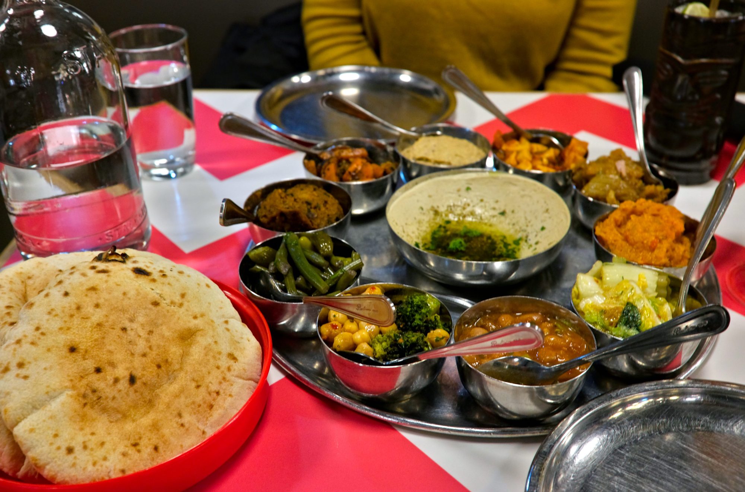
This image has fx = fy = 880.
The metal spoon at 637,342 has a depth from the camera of 58cm.
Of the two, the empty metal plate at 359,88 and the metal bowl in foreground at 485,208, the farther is the empty metal plate.
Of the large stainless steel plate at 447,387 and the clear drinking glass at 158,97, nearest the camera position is the large stainless steel plate.
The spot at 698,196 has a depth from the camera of 83cm.
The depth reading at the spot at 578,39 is 119cm.
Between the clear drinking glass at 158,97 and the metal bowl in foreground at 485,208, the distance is 32cm.
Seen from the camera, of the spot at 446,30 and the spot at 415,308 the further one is the spot at 446,30.
